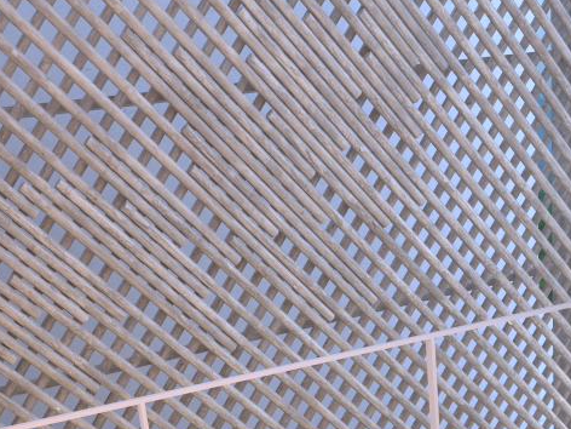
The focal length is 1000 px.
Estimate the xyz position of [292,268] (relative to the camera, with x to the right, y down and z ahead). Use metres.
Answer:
(0.03, 0.18, 3.67)

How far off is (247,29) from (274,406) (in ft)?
3.89

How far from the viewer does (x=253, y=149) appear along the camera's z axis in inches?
142

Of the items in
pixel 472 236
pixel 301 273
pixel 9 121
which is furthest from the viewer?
pixel 472 236

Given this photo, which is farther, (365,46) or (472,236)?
(472,236)

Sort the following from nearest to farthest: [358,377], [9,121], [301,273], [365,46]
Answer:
[9,121] → [301,273] → [365,46] → [358,377]

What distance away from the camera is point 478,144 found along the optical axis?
5.53m

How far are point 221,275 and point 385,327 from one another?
119 centimetres

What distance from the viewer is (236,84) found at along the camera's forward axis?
370 cm

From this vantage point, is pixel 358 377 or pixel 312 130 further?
pixel 358 377

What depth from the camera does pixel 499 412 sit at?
13.8 feet

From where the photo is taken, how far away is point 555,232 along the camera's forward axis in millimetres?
4384

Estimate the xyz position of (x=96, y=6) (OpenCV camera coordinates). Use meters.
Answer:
(-0.78, -0.78, 4.65)

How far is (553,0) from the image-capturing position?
436 cm

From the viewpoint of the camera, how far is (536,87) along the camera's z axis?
4.40 metres

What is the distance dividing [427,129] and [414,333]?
2.30 feet

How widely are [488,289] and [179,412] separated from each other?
55.9 inches

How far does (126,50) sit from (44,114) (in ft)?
1.08

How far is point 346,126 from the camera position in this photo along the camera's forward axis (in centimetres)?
381

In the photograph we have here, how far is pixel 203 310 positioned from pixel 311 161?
634 mm

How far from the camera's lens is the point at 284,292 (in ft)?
12.0

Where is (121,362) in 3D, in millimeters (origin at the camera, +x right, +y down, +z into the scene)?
(-523, 441, 3281)

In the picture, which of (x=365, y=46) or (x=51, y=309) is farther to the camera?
(x=365, y=46)
